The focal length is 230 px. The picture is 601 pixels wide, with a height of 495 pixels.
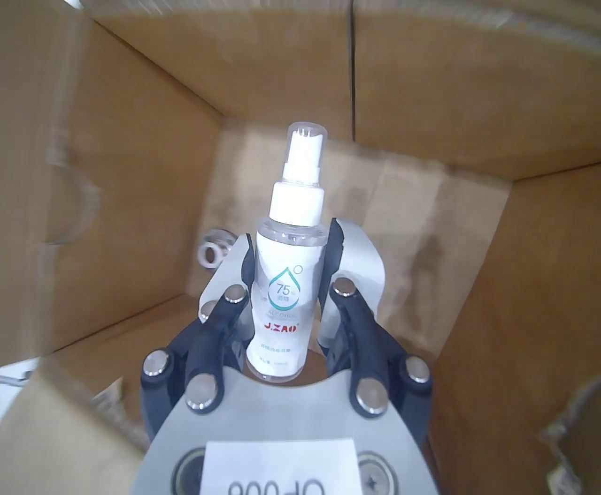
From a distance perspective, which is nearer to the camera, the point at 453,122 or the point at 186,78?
the point at 453,122

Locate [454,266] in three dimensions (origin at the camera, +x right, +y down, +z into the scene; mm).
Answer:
(151, 24, 205)

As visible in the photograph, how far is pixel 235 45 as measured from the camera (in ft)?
0.364

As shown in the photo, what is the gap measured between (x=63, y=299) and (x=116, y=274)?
40mm

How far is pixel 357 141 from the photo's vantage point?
0.685 feet

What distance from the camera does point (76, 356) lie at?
156 mm

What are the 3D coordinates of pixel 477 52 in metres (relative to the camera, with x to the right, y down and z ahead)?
(0.066, -0.067, 0.071)

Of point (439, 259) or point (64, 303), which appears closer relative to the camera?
point (64, 303)

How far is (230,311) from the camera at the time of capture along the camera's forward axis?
3.18 inches

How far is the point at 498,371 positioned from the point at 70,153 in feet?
0.995

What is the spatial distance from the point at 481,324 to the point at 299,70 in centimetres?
22.4

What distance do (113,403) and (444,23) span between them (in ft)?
0.815

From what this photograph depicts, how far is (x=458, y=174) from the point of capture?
7.68 inches

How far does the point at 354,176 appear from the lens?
0.222 meters

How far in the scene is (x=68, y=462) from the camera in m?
0.112

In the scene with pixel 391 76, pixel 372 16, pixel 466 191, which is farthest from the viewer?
pixel 466 191

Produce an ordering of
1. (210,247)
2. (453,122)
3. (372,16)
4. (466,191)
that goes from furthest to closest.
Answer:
1. (210,247)
2. (466,191)
3. (453,122)
4. (372,16)

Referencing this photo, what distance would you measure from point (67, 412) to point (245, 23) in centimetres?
23.5

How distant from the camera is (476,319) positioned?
7.06 inches

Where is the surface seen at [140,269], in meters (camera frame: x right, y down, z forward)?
(-0.144, 0.027, 0.209)

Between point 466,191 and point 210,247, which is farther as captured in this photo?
point 210,247

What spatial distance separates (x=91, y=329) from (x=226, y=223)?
15.6 cm

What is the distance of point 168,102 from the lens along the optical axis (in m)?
0.179
